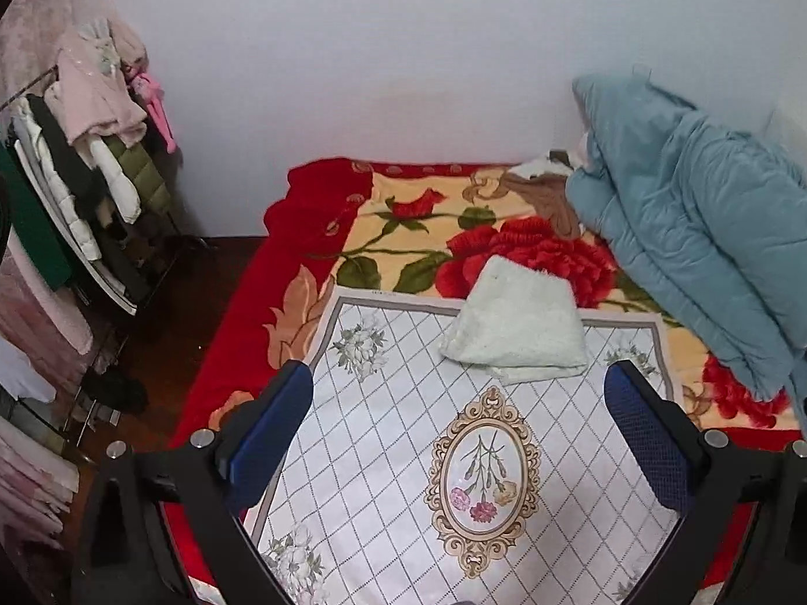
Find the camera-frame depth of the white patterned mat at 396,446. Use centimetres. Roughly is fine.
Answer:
59 cm
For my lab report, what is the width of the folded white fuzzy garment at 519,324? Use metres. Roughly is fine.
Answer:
0.29 m
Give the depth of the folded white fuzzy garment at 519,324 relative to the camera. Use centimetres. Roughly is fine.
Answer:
70 cm
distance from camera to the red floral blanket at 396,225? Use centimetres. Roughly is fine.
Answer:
106 cm
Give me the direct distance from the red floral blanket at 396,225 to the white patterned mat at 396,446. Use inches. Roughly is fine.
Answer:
26 in
